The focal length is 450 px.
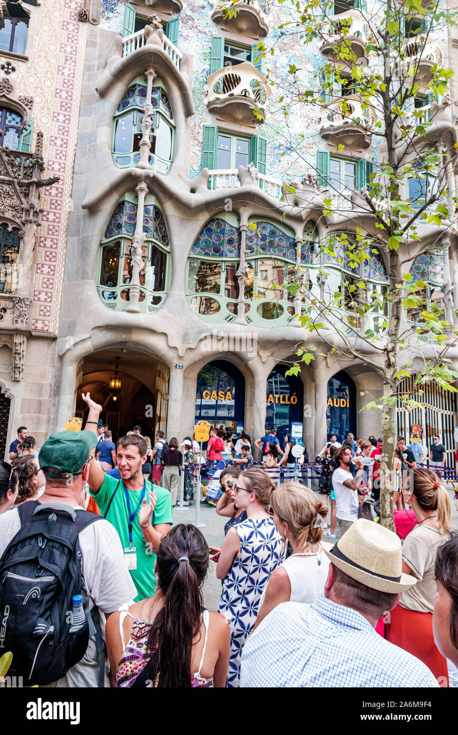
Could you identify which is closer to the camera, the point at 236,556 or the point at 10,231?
the point at 236,556

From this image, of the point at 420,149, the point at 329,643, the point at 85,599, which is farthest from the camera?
the point at 420,149

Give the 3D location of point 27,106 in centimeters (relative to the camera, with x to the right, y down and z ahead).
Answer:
(-658, -853, 1474)

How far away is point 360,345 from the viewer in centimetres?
1609

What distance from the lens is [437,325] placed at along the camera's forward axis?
4.32 m

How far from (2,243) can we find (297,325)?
9.77 metres

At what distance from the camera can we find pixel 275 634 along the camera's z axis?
5.03 feet

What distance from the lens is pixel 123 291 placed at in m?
14.4

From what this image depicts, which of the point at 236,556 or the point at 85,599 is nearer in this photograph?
the point at 85,599

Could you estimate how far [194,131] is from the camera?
16828 millimetres

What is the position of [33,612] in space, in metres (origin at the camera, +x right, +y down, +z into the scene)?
(-0.73, 0.92, 1.70)

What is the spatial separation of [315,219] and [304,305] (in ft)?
10.8

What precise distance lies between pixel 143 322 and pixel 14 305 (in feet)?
12.8

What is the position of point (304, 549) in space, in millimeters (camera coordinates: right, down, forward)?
(430, 1041, 2582)

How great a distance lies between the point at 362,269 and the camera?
17.0 m

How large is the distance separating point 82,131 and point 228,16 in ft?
36.1

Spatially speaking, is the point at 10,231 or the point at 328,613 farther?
the point at 10,231

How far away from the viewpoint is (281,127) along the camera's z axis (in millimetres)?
17781

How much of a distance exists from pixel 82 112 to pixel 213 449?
12.3m

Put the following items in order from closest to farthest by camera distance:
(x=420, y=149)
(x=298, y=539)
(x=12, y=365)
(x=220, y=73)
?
(x=298, y=539), (x=420, y=149), (x=12, y=365), (x=220, y=73)

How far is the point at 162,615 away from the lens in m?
1.69

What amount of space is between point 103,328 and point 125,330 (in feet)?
2.18

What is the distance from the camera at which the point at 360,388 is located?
18.3 m
